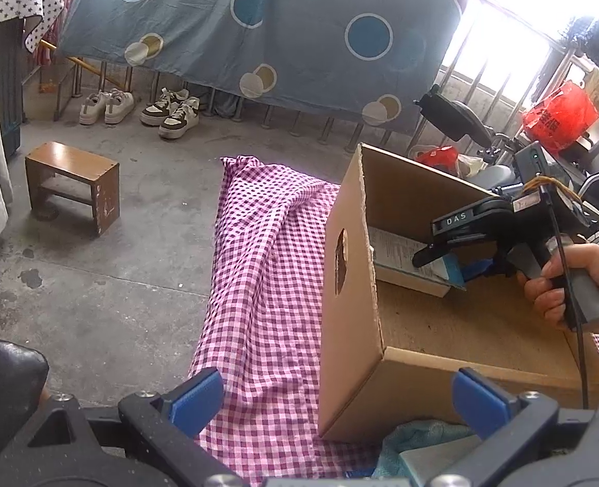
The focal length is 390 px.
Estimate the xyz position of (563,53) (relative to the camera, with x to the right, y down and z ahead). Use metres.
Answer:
(1.266, -1.000, 1.412)

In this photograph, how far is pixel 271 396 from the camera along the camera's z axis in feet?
0.92

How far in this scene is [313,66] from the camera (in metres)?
1.60

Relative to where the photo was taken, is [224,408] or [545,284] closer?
[224,408]

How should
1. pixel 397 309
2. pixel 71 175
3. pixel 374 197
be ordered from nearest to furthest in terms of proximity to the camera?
1. pixel 397 309
2. pixel 374 197
3. pixel 71 175

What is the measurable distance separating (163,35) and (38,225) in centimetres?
102.2

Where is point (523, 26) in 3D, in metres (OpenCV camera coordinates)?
(1.032, -1.086, 1.403)

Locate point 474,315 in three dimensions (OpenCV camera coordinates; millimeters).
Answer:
(209, 84, 422)

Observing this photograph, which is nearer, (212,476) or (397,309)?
(212,476)

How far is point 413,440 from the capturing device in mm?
228

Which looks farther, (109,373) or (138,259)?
(138,259)

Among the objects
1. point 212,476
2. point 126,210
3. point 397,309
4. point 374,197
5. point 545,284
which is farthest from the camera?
point 126,210

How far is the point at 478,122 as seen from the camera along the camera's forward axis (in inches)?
48.81

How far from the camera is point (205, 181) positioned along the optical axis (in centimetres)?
134.5

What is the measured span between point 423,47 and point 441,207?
1415 millimetres

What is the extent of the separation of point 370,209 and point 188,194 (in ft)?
3.05

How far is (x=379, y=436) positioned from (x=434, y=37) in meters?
1.72

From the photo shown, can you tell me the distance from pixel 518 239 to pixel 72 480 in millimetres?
414

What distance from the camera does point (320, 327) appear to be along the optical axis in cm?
35.1

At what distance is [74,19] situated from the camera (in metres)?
1.33

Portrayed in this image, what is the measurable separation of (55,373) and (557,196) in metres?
0.91

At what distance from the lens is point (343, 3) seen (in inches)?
55.68

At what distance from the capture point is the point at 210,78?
1618 millimetres
